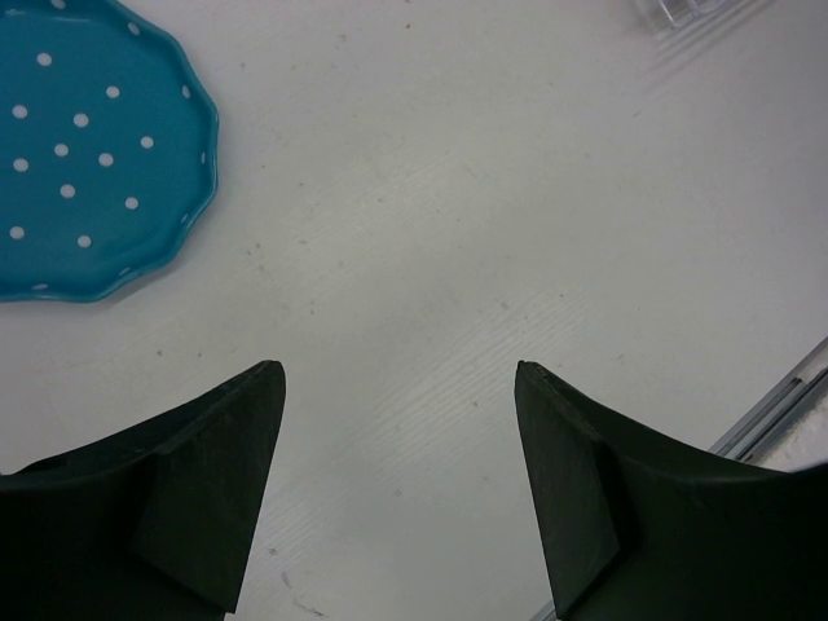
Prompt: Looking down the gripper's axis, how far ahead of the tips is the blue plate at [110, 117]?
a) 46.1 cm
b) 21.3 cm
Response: b

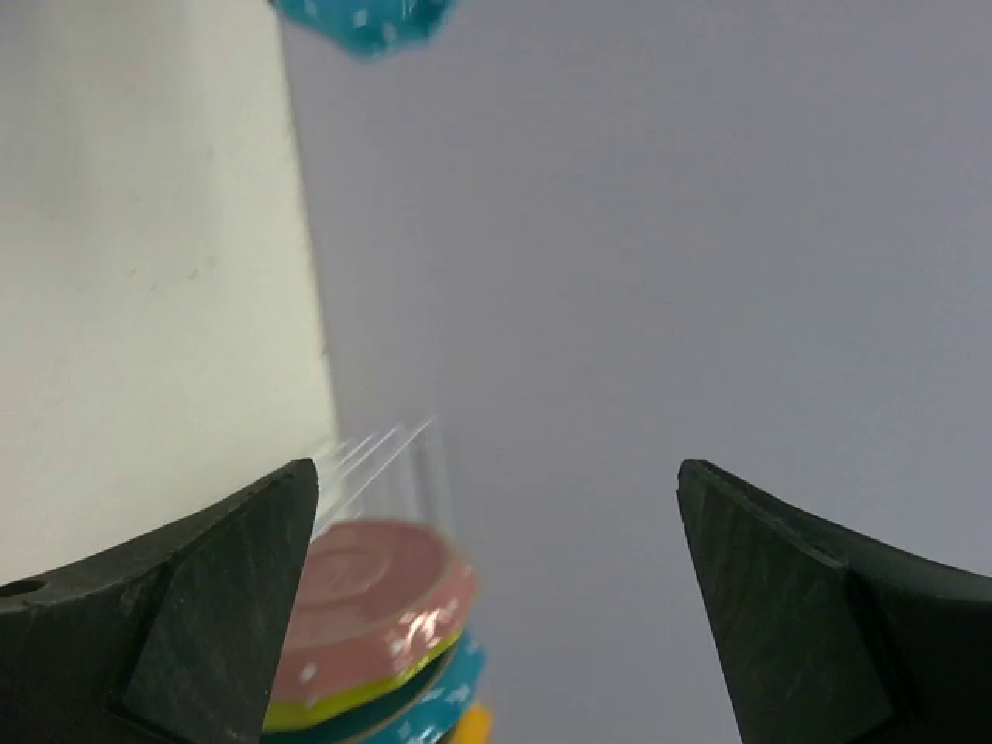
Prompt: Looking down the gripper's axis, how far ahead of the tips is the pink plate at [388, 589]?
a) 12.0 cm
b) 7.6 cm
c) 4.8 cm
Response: b

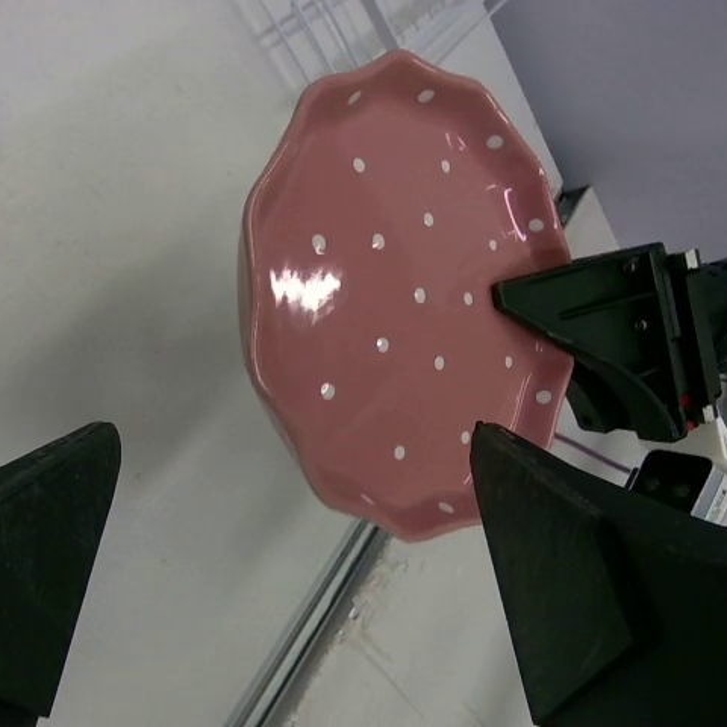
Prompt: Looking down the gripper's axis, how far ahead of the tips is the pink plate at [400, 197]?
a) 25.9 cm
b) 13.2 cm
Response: b

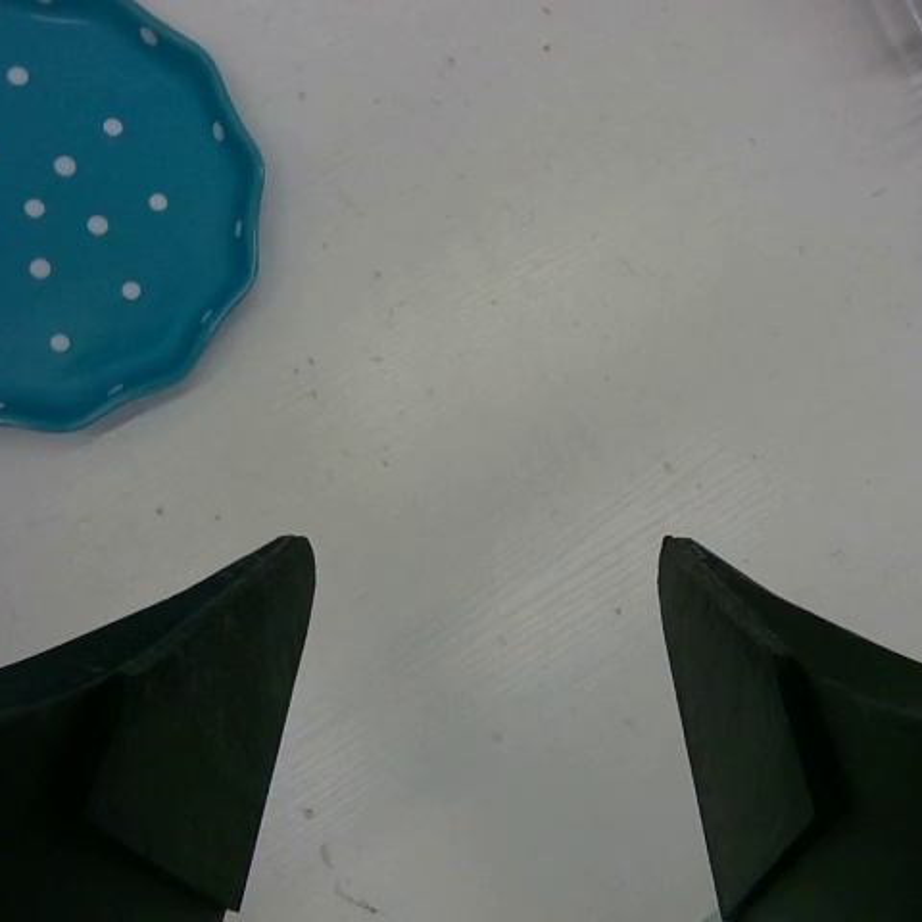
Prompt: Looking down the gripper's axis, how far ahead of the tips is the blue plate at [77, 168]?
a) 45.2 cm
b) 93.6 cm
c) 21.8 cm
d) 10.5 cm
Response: c

